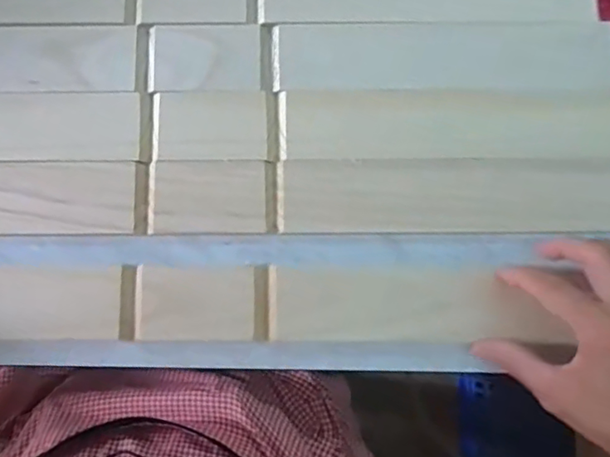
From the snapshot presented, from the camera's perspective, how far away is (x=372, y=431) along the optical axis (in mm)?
1038

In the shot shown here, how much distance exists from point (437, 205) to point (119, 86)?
0.869 ft

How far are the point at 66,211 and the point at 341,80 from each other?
0.791ft

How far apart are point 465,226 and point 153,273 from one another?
23.9 cm

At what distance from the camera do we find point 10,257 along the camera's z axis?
1.343 ft

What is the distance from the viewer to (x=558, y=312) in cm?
38.3

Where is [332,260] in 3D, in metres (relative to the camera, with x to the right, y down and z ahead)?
(0.019, 0.025, 0.438)

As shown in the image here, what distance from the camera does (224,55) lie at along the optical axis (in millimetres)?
453

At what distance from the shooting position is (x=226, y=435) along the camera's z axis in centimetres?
40.3

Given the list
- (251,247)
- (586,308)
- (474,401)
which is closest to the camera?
(586,308)

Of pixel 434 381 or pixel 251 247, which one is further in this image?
pixel 434 381

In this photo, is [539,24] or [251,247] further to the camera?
[539,24]

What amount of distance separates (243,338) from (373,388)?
683mm

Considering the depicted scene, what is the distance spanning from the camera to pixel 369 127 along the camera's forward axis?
0.462 meters

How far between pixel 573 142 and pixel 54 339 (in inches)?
16.83

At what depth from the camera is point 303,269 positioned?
1.410 feet

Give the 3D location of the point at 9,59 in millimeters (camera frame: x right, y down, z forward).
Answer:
(-236, -135, 427)

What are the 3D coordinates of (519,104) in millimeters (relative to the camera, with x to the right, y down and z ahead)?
(169, -98, 475)

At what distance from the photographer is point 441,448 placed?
1.044 m

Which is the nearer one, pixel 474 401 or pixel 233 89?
pixel 233 89

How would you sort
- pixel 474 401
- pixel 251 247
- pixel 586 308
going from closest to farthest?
pixel 586 308 → pixel 251 247 → pixel 474 401

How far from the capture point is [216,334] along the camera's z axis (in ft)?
1.341

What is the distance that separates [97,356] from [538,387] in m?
0.310
